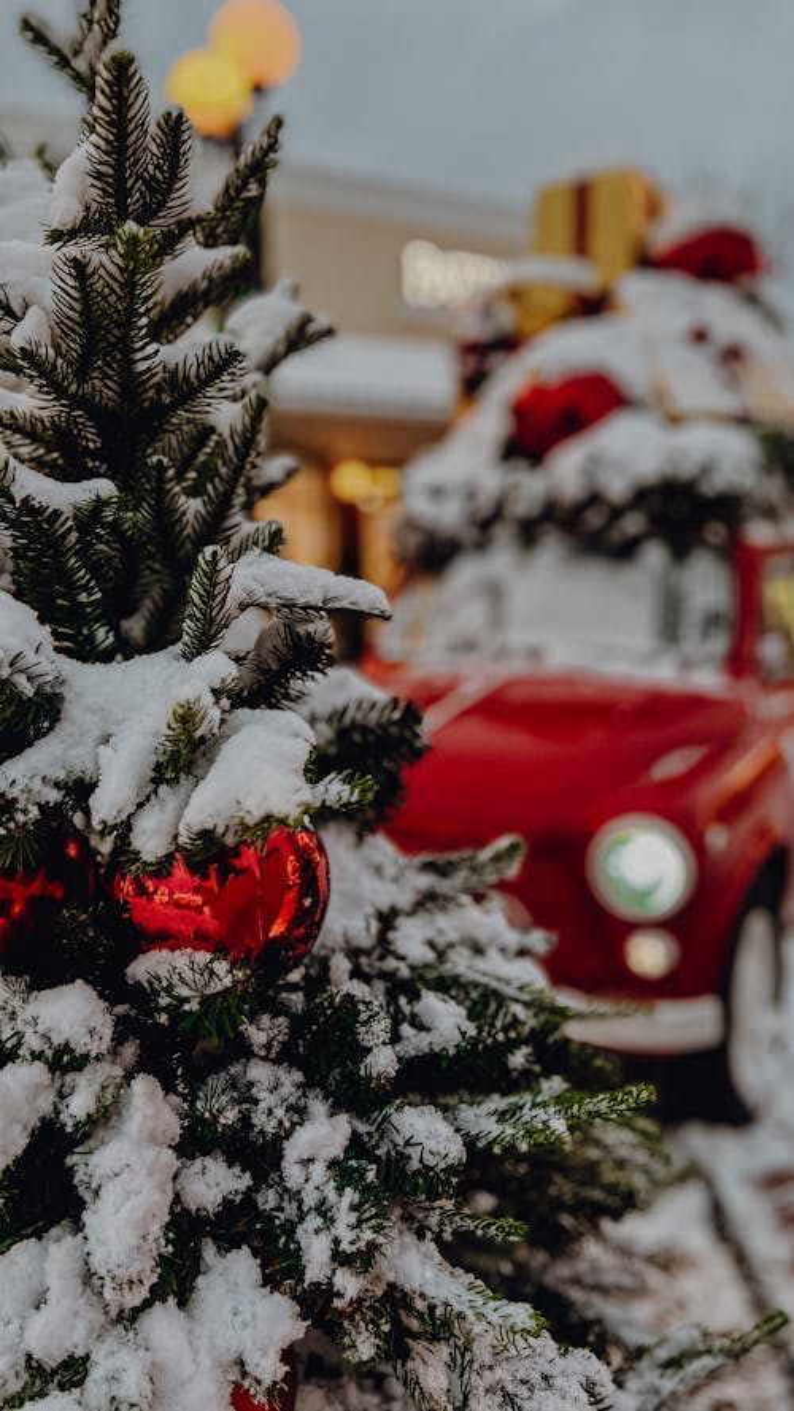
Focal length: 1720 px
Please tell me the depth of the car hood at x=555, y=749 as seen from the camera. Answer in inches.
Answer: About 123 in.
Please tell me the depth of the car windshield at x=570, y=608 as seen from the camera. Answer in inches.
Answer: About 144 in.
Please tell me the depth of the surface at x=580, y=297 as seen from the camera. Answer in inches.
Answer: About 173 in.
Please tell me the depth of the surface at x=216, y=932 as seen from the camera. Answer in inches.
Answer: About 63 in.
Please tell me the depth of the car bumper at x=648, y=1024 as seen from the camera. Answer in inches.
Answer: About 120 in.
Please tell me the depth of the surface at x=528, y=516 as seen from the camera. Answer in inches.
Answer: About 149 in.
